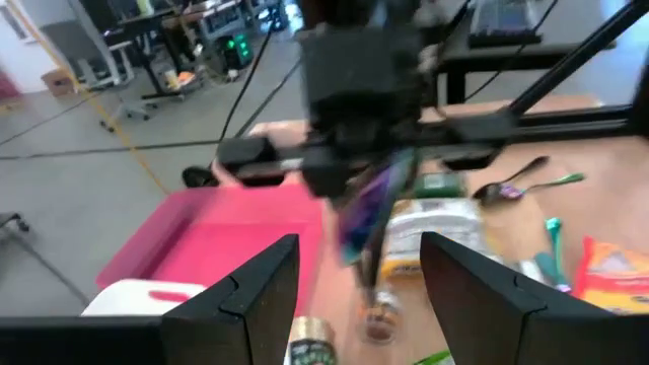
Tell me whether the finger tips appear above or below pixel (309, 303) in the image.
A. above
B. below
A
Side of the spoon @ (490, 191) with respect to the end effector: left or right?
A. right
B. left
A
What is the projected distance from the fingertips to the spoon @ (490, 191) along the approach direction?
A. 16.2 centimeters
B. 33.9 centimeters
B
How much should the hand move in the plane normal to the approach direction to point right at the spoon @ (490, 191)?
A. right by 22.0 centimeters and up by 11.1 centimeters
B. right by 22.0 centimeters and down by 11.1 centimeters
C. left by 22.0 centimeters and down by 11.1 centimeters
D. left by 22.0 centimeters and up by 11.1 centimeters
B
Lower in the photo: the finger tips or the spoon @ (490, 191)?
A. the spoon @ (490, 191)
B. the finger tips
B
